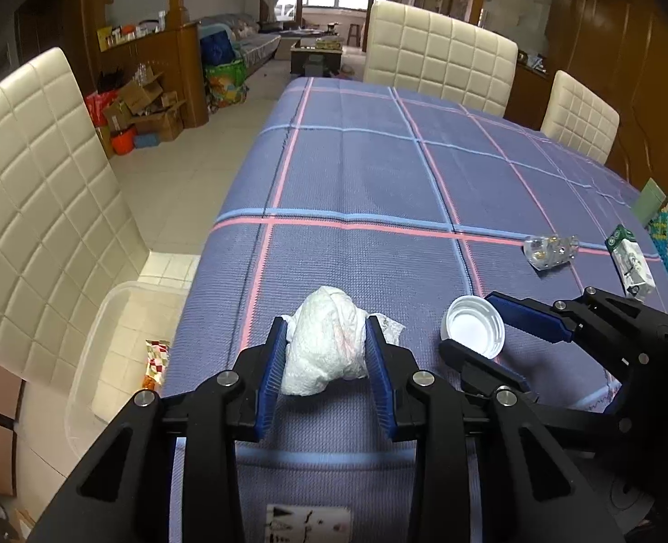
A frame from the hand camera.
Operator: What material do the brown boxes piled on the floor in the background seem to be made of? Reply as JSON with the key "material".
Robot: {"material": "cardboard"}
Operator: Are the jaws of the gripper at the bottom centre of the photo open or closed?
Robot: Open, around a white wad
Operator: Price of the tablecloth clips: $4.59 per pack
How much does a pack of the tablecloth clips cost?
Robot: $4.59 per pack
Operator: Depth check: is the crumpled white tissue wad at (326, 346) in front of the desk at (372, 173) from the camera's point of view?
Robot: yes
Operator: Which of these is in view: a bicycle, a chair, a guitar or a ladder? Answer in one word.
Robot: Chair
